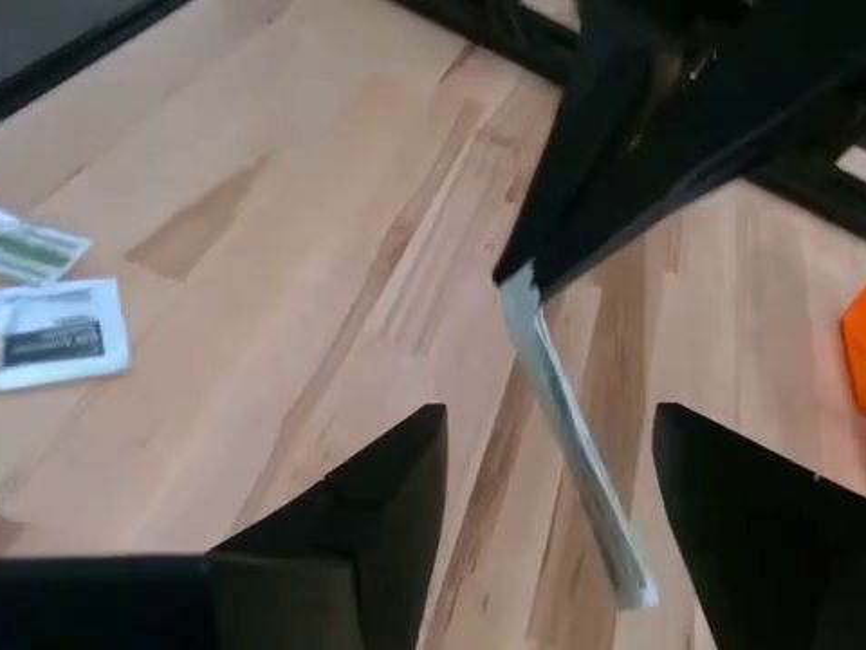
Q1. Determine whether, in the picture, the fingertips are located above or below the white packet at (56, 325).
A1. below

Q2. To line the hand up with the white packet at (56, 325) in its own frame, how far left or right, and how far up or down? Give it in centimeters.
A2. 21.8 cm left; 3.9 cm down

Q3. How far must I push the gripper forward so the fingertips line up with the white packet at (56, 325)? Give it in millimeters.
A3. 155 mm

